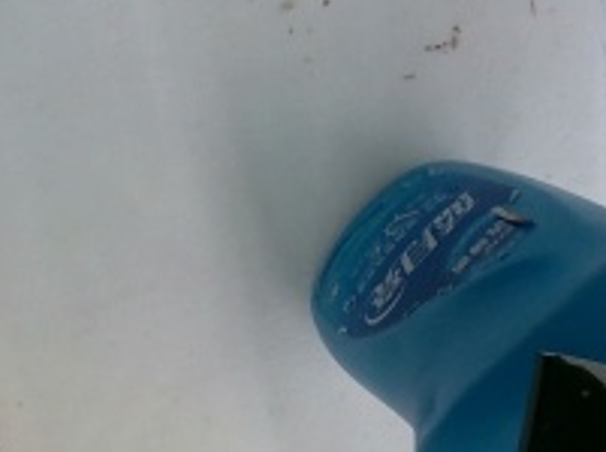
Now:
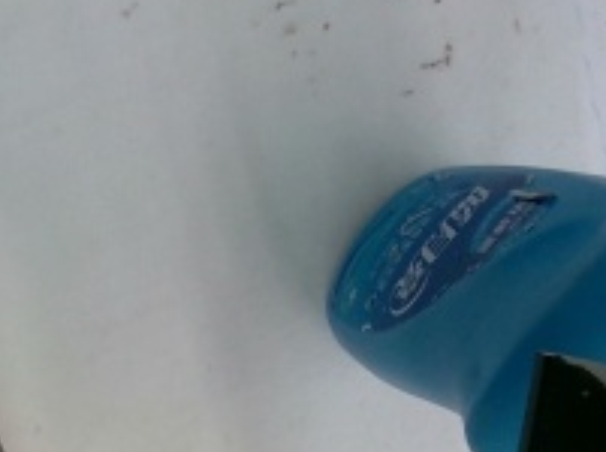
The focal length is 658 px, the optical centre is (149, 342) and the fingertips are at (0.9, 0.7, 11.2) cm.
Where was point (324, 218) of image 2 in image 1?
[314, 205]
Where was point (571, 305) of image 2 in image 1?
[527, 355]
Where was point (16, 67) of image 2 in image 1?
out of view
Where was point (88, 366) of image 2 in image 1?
[70, 345]
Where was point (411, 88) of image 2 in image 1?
[413, 72]
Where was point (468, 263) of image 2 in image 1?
[441, 282]
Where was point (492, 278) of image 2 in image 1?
[461, 305]
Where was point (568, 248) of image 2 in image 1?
[536, 287]
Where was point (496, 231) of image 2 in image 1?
[472, 251]
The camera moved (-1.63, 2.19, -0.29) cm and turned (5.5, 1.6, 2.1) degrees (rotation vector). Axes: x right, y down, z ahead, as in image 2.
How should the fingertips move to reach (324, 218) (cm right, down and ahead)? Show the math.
In image 1: (314, 205)
Lens distortion: small
Corrected for the turn = (314, 205) rotated by (-5.5, -1.6, -2.1) degrees = (288, 265)
Shift in y = 265 − 218 = 47 px
Pixels from centre = 265 − 342 = -77 px
Depth = (focal length × move down − pixels from centre × move ahead) / shift = (658 × 2.19 − (-77) × (-0.29)) / 47 = (1441.02 − 22.33) / 47 = 1418.69 / 47 = 30.2 cm
Right of the camera = (x − centre x) × depth / focal length = (324 − 149) × 30.2 / 658 = 8.0 cm
Down from the camera = (y − centre y) × depth / focal length = (218 − 342) × 30.2 / 658 = -5.7 cm
Offset = (right, down, depth) − fingertips = (8.0, -5.7, 30.2) − (0.9, 0.7, 11.2) = (7.1, -6.4, 19.0) cm
If I closed now, would that point be between the fingertips? no
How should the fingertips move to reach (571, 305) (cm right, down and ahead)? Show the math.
In image 1: (527, 355)
Lens distortion: small
Corrected for the turn = (527, 355) rotated by (-5.5, -1.6, -2.1) degrees = (506, 404)
Shift in y = 404 − 305 = 99 px
Pixels from centre = 404 − 342 = 62 px
Depth = (focal length × move down − pixels from centre × move ahead) / shift = (658 × 2.19 − 62 × (-0.29)) / 99 = (1441.02 − (-17.98)) / 99 = 1459 / 99 = 14.7 cm
Right of the camera = (x − centre x) × depth / focal length = (571 − 149) × 14.7 / 658 = 9.4 cm
Down from the camera = (y − centre y) × depth / focal length = (305 − 342) × 14.7 / 658 = -0.8 cm
Offset = (right, down, depth) − fingertips = (9.4, -0.8, 14.7) − (0.9, 0.7, 11.2) = (8.5, -1.5, 3.5) cm
If I closed now, would that point be between the fingertips? no
